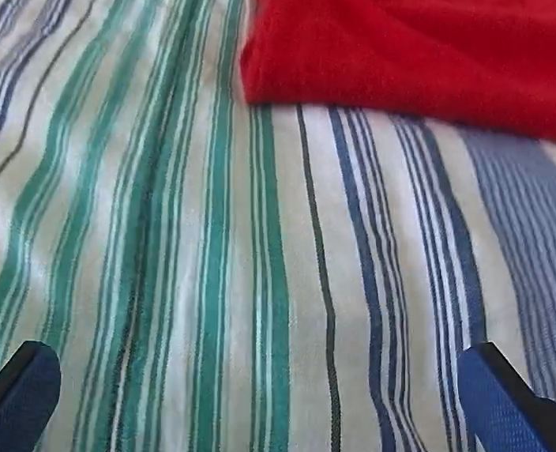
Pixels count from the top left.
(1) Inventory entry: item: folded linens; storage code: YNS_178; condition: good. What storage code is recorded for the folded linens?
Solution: YNS_178
(2) Okay, pixel (499, 427) versus the red garment located at (452, 39): which one's closer to the camera?
Solution: pixel (499, 427)
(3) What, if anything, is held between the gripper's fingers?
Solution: The gripper's fingers are apart, and nothing is held between them.
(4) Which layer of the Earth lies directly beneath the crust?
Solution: The mantle lies directly beneath the Earth's crust.
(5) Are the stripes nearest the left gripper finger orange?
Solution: No, they are green.
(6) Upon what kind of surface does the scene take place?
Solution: The scene takes place on a slightly wrinkled, striped fabric covering.
